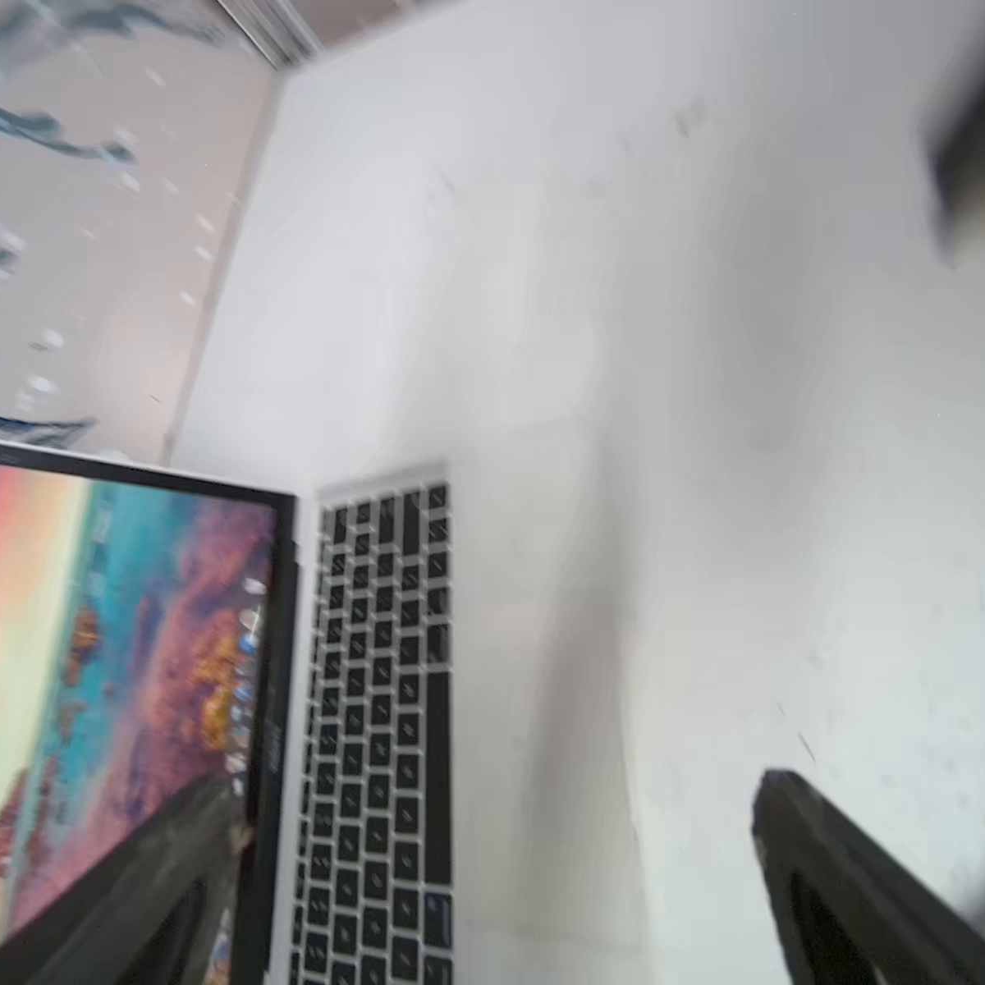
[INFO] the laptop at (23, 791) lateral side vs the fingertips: left
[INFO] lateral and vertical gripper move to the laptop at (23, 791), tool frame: 0.22 m to the left; 0.15 m down
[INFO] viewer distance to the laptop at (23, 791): 0.25 m
